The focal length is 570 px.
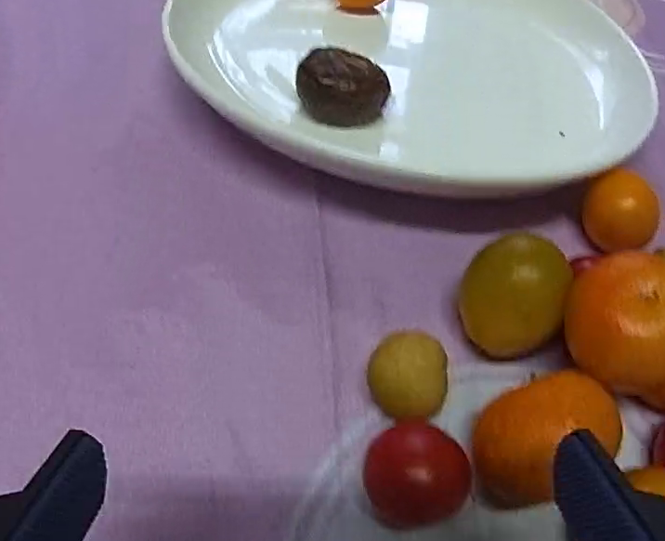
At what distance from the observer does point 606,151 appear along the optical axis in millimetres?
219

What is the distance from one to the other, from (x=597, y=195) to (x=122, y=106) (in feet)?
0.720

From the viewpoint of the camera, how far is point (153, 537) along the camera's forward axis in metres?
0.148

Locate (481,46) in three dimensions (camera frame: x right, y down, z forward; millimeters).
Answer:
(86, -129, 304)

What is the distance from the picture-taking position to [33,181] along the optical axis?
8.77 inches

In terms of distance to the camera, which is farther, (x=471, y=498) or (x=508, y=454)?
(x=471, y=498)

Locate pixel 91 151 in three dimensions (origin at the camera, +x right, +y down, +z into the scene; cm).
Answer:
(-10.7, -5.3, 23.6)

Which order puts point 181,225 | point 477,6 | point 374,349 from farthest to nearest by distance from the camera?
point 477,6 > point 181,225 > point 374,349

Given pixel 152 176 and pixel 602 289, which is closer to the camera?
pixel 602 289

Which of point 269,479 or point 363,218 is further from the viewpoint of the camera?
point 363,218

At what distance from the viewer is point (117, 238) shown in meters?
0.209

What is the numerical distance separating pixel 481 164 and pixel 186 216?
5.00 inches

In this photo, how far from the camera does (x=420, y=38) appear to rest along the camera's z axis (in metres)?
0.302

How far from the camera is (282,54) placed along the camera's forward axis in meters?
0.282

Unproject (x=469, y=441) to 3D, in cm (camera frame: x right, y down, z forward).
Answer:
(4.4, 5.4, 17.4)

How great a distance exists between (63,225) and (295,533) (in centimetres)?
14.7

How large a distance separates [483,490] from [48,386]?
0.475 feet

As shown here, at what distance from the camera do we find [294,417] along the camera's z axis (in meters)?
0.175

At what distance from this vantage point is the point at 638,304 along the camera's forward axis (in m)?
0.146

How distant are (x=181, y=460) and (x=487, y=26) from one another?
29.6 cm

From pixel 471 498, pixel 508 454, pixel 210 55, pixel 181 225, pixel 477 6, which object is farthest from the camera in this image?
pixel 477 6

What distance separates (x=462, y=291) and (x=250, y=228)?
0.275 feet

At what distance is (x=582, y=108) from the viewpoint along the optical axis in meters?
0.272
